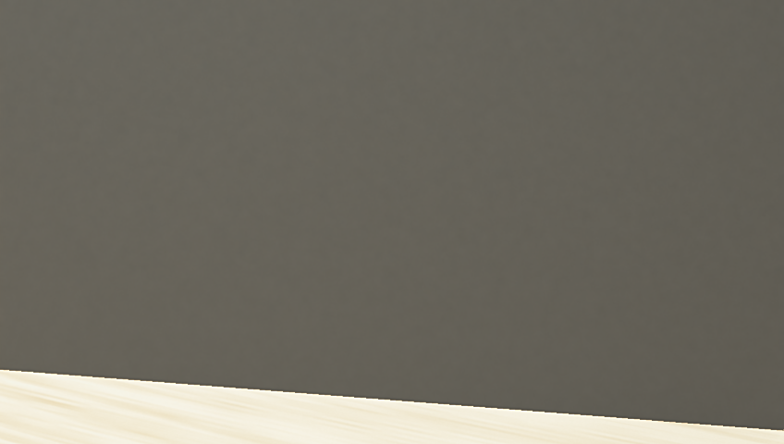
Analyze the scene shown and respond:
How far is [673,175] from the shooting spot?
326mm

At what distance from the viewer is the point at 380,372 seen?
0.388m

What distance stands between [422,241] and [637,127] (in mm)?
95

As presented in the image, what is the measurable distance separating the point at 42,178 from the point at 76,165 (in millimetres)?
18

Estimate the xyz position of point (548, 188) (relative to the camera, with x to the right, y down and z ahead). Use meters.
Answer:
(0.060, -0.013, 0.338)

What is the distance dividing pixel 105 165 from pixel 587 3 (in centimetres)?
20.5

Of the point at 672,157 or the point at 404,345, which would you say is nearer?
the point at 672,157

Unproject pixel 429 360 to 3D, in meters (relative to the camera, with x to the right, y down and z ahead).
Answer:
(0.016, 0.059, 0.380)

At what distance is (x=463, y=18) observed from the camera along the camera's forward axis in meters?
0.318

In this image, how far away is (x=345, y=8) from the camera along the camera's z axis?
325 millimetres

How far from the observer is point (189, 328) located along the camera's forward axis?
399mm

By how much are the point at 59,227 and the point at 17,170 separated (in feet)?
0.098

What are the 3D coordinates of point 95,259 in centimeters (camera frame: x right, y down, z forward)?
(-13.1, 1.7, 39.4)

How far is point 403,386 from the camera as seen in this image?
389 mm

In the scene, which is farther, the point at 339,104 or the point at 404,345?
the point at 404,345

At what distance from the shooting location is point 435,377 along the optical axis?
0.383m

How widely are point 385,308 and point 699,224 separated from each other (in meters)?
0.130

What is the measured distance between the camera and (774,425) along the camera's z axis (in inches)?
14.17

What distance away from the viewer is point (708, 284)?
1.117 ft

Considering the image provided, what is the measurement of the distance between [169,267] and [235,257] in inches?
1.26
